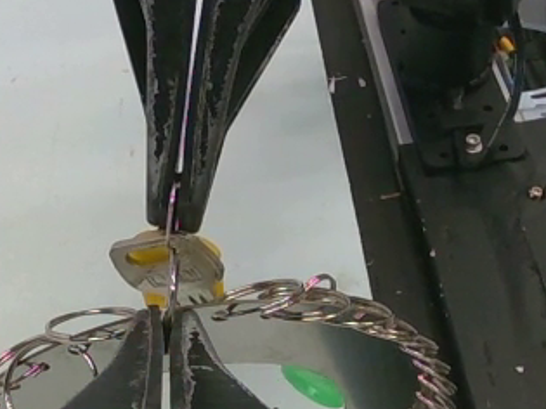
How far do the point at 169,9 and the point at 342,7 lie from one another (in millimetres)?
533

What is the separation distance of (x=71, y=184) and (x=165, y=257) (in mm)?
410

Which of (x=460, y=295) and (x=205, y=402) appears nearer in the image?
(x=205, y=402)

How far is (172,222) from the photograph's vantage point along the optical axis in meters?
0.148

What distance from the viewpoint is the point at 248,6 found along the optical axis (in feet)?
0.450

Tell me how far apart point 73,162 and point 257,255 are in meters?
0.183

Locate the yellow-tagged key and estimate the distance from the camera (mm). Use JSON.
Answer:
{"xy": [162, 260], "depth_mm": 145}

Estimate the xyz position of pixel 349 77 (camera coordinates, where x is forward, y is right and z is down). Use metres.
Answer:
(0.584, 0.061, -0.105)

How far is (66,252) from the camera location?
1.600ft

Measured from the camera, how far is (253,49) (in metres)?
0.170

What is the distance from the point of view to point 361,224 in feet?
1.609

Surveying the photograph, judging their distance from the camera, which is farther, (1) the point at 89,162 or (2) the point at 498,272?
(1) the point at 89,162

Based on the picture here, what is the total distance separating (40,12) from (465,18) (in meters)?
0.429

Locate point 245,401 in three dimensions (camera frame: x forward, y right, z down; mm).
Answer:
(94, -4, 28)

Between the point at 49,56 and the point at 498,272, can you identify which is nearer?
the point at 498,272

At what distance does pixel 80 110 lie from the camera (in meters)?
0.585

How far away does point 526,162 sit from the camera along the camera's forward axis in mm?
499

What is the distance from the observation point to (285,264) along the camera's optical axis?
46.7 cm
